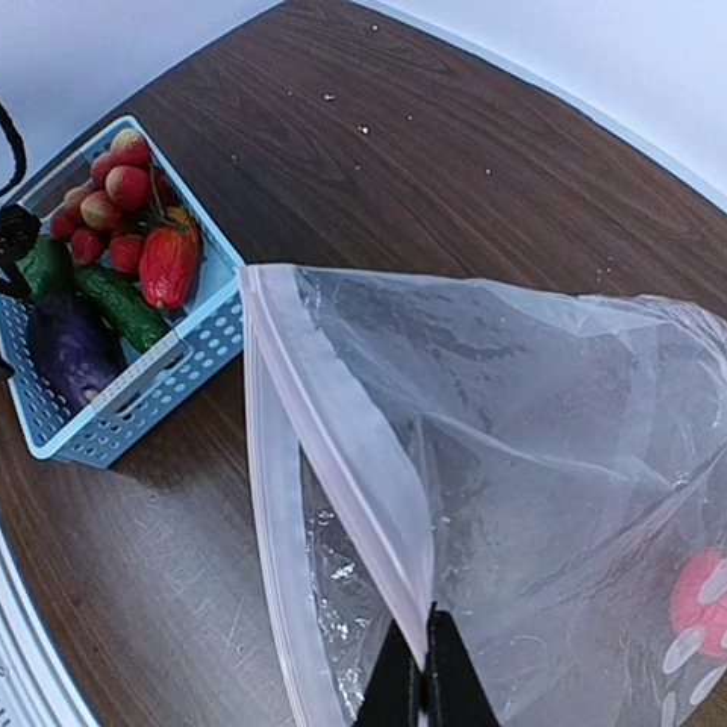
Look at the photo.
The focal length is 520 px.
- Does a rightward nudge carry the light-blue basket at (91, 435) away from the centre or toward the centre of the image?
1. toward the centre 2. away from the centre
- 1. toward the centre
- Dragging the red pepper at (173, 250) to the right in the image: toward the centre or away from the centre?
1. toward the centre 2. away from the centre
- 1. toward the centre
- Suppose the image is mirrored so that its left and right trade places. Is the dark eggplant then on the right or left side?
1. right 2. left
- 1. right
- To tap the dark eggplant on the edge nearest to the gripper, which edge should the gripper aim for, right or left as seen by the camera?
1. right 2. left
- 1. right
